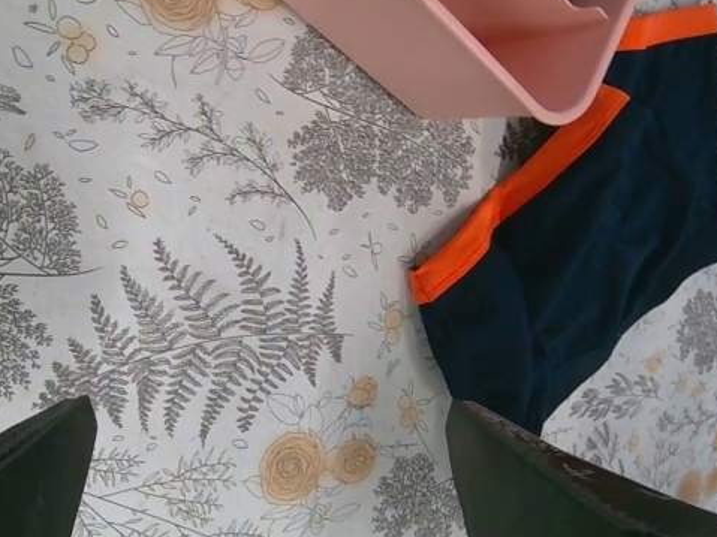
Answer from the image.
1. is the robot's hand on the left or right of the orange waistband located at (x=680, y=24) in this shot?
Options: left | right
left
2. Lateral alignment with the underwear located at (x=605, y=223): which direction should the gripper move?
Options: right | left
right
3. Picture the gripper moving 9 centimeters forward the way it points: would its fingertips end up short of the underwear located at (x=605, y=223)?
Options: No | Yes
Yes
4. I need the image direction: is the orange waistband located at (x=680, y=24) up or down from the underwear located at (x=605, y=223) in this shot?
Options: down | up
up
